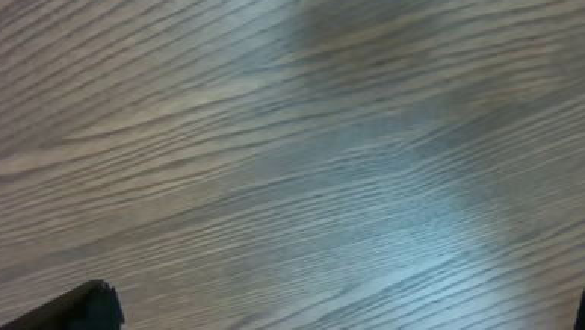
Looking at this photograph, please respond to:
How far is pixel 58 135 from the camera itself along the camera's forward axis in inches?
13.09

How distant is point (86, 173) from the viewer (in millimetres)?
340

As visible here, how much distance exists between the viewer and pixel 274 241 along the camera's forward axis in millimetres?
341

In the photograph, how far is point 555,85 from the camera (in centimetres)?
27.7

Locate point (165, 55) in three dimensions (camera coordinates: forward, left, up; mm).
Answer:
(303, 76, 67)

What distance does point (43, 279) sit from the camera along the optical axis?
37.6 cm

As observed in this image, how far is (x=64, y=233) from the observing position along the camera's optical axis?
0.36 m

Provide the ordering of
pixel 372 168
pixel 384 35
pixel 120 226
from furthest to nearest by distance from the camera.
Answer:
pixel 120 226
pixel 372 168
pixel 384 35

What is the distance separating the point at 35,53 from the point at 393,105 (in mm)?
222

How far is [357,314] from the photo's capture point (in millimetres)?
355

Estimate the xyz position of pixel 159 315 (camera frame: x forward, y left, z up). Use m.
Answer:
(0.376, 0.095, -0.108)

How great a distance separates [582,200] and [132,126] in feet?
0.96

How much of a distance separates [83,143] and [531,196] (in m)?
0.29

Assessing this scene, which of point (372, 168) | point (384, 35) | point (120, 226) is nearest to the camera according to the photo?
point (384, 35)

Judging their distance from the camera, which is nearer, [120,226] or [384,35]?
[384,35]

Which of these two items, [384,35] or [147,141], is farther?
[147,141]

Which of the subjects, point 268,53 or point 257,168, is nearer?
point 268,53

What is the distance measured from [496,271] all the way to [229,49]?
9.07 inches

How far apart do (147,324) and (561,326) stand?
0.30 metres

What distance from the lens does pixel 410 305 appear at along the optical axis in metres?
0.35

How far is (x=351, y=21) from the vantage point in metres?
0.28

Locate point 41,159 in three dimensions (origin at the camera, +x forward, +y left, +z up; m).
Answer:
(0.340, 0.163, 0.004)

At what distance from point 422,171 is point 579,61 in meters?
0.12
